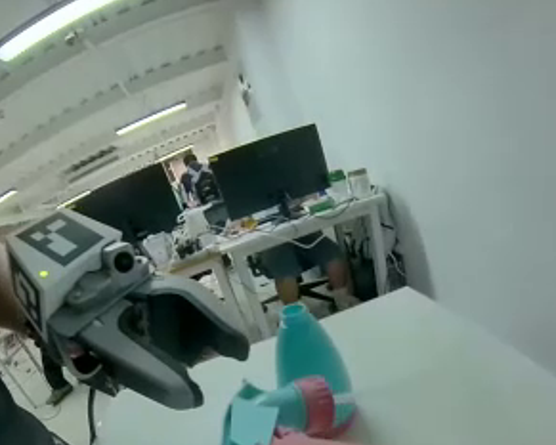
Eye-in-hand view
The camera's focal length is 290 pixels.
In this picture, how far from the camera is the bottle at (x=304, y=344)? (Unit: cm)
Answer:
25.2 cm or so.
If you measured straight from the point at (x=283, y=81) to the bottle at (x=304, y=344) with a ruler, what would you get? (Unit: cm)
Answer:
It's about 261.9 cm.
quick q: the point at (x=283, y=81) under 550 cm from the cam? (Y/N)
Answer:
Y
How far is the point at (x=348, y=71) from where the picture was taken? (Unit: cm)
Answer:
Estimated at 167.7 cm.
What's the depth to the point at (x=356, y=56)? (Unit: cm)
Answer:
Roughly 155.9 cm.
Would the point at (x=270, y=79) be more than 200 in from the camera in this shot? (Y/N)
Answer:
N
